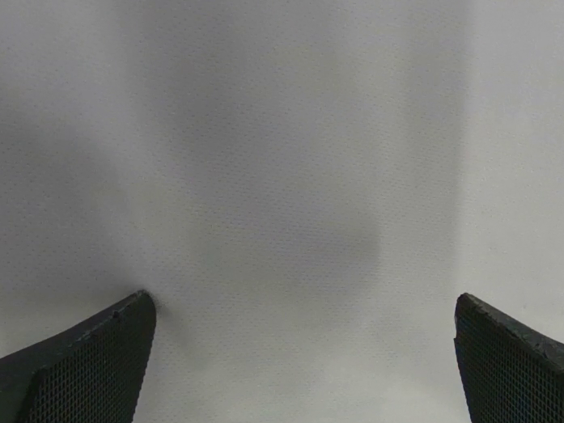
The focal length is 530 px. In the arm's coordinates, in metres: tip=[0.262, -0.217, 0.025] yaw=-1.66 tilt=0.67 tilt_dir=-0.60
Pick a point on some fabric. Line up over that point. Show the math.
Fabric: at (314, 136)
Where the gripper would land: (281, 283)
Error right in the image: about 0.010 m
Error up in the image: about 0.046 m
Image right, in the arm's axes = (cos(yaw), sin(yaw)) = (cos(-1.66), sin(-1.66)) = (-0.089, -0.996)
Image up, in the arm's axes = (-sin(yaw), cos(yaw)) = (0.996, -0.089)
Move = error right * image right + error up * image up = 0.010 * (-0.089, -0.996) + 0.046 * (0.996, -0.089) = (0.045, -0.014) m
Target = tip + move = (0.262, -0.217) + (0.045, -0.014) = (0.307, -0.231) m
Distance to move = sqrt(0.045^2 + (-0.014)^2) = 0.047 m
Lined up already (within 0.02 m)? 0.047 >= 0.02, so no
